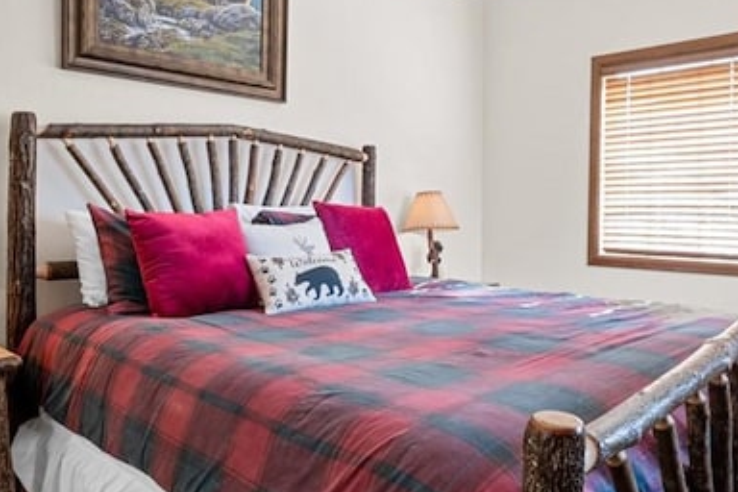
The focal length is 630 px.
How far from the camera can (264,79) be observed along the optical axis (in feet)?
10.0

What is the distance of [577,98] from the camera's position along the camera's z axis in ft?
12.6

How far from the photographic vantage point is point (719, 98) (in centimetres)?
332

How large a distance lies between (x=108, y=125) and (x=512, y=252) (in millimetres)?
2694

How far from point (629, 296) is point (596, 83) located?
4.28ft

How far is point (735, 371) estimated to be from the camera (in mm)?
1286

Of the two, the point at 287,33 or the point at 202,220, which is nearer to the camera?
the point at 202,220

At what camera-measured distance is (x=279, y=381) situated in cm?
138

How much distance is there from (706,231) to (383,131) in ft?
6.28

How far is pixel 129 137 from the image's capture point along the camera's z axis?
257cm

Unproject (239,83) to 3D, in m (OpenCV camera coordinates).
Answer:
(-0.61, -0.77, 2.95)

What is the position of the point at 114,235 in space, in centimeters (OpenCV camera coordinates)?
(-91, -4, 227)

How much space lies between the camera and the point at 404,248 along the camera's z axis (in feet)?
13.0

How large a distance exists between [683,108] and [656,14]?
56 centimetres

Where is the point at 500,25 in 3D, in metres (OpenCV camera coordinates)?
(0.90, -1.50, 4.20)

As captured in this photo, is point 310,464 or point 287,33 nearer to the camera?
point 310,464

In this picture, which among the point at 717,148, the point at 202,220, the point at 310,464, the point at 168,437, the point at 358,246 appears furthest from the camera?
the point at 717,148

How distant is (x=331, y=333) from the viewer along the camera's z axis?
6.11 ft

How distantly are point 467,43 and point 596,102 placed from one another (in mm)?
991

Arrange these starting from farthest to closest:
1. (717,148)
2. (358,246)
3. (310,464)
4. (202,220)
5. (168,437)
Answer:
1. (717,148)
2. (358,246)
3. (202,220)
4. (168,437)
5. (310,464)

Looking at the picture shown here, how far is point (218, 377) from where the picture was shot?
4.87 feet

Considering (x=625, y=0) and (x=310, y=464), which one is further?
(x=625, y=0)

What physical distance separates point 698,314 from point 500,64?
252cm
